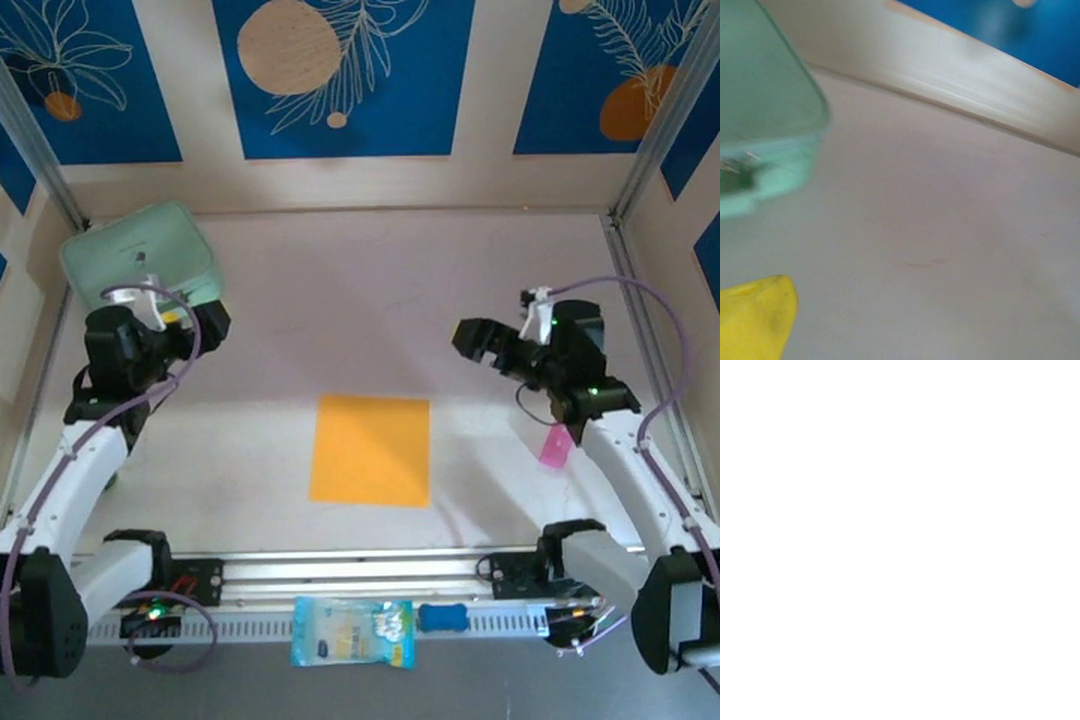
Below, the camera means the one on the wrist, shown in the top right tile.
Compared with the fingertips, the case located at (x=750, y=113) sits off to the side by 157 millimetres to the left.
Along the tool axis, the case located at (x=750, y=113) sits beyond the tool tip by 169 millimetres.
